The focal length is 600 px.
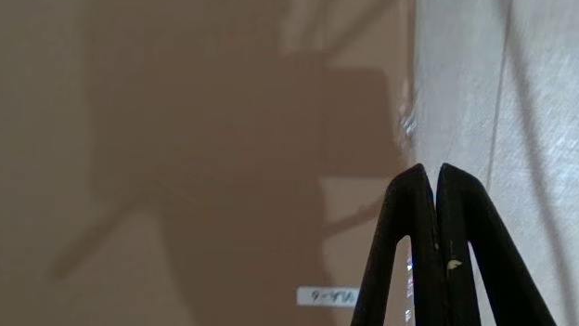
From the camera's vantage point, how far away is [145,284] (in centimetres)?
37.9

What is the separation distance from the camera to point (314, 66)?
34.7 cm

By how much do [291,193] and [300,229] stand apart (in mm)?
22

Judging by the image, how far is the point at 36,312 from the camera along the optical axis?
39.4cm

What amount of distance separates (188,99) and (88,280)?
129mm

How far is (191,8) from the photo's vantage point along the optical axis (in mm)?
357

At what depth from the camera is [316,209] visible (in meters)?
0.354

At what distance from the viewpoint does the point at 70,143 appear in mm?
380

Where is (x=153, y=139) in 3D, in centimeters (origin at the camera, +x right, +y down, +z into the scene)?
(-7.8, -1.3, 36.9)

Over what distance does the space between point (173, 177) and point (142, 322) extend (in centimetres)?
9.3

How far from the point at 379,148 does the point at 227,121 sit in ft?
0.293

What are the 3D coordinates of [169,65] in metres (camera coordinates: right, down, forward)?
(-0.067, -0.055, 0.363)

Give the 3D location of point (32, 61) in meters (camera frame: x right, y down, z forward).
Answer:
(-0.147, -0.058, 0.379)

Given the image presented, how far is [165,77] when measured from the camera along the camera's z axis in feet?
1.195

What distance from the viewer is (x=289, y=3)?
1.133ft

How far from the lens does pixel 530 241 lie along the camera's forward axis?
45.5cm

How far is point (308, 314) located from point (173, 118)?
0.141m

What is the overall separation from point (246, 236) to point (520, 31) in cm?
25.8
